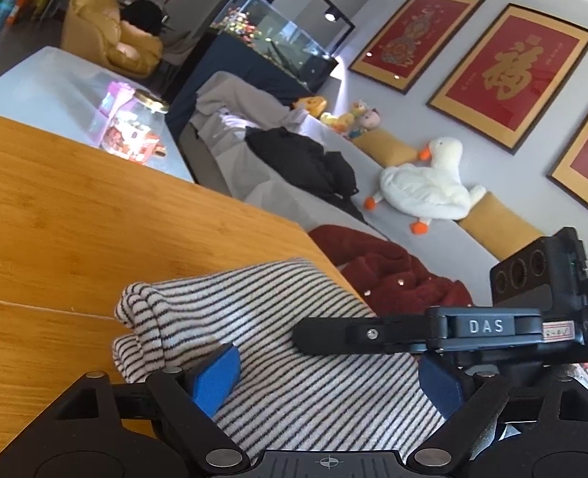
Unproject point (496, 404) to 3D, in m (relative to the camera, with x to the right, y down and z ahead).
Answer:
(0.050, 0.041, 0.071)

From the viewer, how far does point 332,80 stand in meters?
2.752

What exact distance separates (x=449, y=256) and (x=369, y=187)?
0.605m

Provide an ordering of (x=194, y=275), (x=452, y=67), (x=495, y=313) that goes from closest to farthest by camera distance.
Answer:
(x=495, y=313)
(x=194, y=275)
(x=452, y=67)

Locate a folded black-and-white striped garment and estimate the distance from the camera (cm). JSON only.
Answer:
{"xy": [279, 317], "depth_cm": 17.3}

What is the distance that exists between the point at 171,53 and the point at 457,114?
3.801 metres

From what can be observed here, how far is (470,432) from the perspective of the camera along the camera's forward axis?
2.41 inches

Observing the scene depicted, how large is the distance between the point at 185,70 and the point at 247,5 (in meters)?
0.658

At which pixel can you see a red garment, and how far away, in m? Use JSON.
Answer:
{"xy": [402, 278], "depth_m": 0.930}

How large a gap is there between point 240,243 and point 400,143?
1.825m

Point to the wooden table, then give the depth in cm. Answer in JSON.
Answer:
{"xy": [65, 221], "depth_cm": 23.4}

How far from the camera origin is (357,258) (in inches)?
40.06

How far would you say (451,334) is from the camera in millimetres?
141

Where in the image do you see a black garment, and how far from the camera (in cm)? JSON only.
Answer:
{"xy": [302, 160], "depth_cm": 151.9}

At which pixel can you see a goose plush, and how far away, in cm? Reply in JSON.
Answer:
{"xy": [426, 184], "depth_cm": 164.1}

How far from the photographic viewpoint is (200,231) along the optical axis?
371mm

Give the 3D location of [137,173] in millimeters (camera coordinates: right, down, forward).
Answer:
(-185, -79, 386)

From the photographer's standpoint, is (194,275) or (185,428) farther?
(194,275)

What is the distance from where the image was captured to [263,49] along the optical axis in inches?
96.27

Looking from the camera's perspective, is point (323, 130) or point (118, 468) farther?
point (323, 130)

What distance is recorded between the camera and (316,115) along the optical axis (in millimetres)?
2593

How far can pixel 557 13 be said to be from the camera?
4.757ft
